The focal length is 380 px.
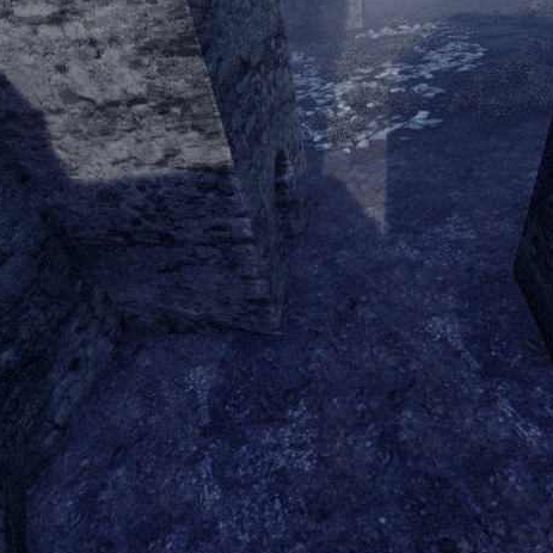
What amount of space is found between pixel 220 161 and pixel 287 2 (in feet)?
82.6

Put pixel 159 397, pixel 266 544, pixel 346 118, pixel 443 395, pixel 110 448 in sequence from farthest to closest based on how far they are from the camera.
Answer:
pixel 346 118 → pixel 159 397 → pixel 110 448 → pixel 443 395 → pixel 266 544

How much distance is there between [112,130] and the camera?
4.00 metres

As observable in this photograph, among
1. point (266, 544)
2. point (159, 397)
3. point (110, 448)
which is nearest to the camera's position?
point (266, 544)

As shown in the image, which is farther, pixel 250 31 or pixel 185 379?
pixel 185 379

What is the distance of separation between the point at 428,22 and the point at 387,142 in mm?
17957

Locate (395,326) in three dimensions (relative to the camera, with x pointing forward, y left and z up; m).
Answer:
(5.17, -1.65, -0.70)

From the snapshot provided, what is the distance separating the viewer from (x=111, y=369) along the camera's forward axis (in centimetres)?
562

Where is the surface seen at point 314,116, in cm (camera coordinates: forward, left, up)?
(1186, -118, 477)

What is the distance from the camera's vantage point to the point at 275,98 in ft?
18.0

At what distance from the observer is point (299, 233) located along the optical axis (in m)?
7.03

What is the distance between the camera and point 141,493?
13.2ft

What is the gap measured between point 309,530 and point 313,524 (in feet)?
0.20

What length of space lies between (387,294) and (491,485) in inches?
114

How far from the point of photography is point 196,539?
3546mm

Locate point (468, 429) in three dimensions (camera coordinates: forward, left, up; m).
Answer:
(3.84, -2.02, -1.61)

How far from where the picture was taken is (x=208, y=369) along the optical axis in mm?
5239

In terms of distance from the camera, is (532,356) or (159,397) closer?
(532,356)

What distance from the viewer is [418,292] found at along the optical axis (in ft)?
18.4

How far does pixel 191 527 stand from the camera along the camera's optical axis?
12.0 ft

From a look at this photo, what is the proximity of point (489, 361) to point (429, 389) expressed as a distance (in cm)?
84

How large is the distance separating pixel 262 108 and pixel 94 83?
6.33 ft

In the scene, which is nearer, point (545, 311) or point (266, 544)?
point (266, 544)
